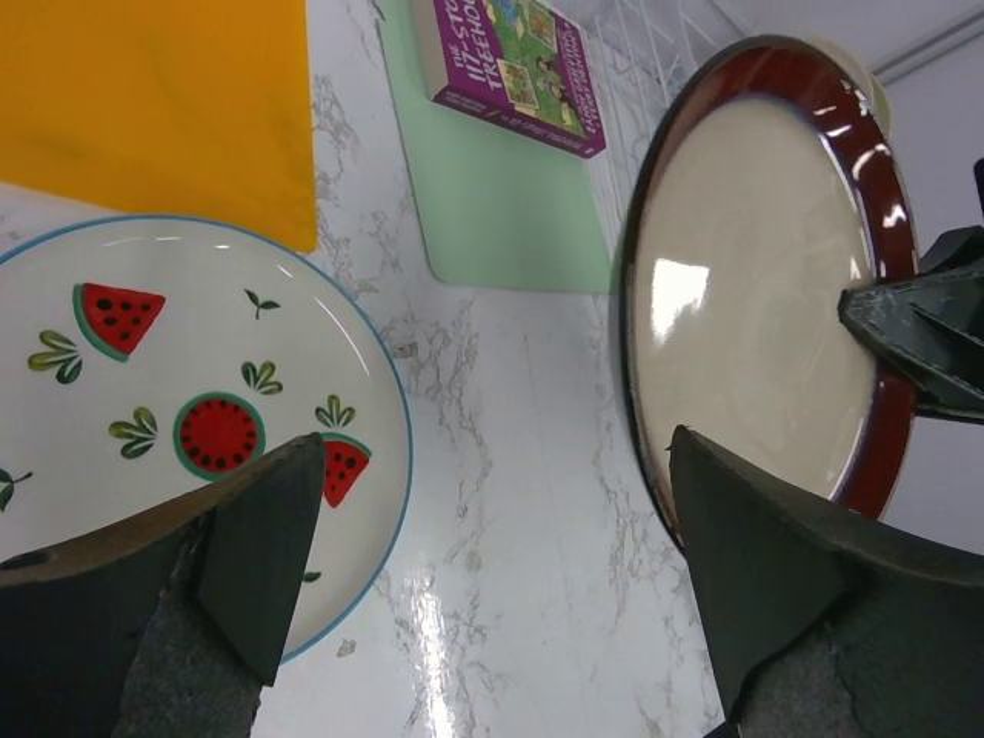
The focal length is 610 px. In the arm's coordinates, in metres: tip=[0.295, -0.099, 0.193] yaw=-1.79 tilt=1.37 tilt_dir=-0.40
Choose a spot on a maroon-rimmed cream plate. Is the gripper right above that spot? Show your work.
Maroon-rimmed cream plate: pixel (771, 208)
Where the gripper would land: (234, 536)
Gap right in the picture ≈ 0.107 m
Gap up in the picture ≈ 0.108 m
Picture right, in the arm's axes = (cos(yaw), sin(yaw)) = (cos(-1.79), sin(-1.79)) = (-0.217, -0.976)
Picture up, in the arm's axes = (-sin(yaw), cos(yaw)) = (0.976, -0.217)
Move = gap right × picture right + gap up × picture up = 0.107 × (-0.217, -0.976) + 0.108 × (0.976, -0.217) = (0.082, -0.128) m
New position = tip + move = (0.295, -0.099) + (0.082, -0.128) = (0.377, -0.227) m
Distance to move = √(0.082² + (-0.128)²) = 0.152 m
Lined up (within 0.02 m)? 0.152 ≥ 0.02, so no
